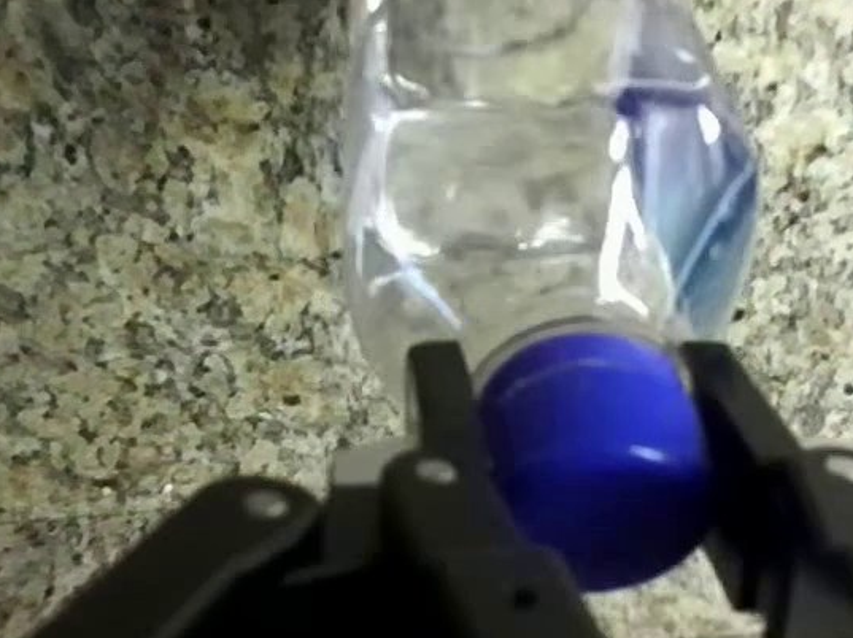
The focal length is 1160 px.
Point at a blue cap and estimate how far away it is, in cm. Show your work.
Position in the image: (591, 424)
Edges: (571, 333), (627, 586)
Apparent span = sqrt((627 - 571)^2 + (586 - 333)^2) = 259 px
Actual span: about 3.2 cm
Depth = focal length * actual span / apparent span = 1160 * 3.2 / 259 = 14.3 cm
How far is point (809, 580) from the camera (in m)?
0.116
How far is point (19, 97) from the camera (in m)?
0.342
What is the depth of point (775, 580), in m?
0.133
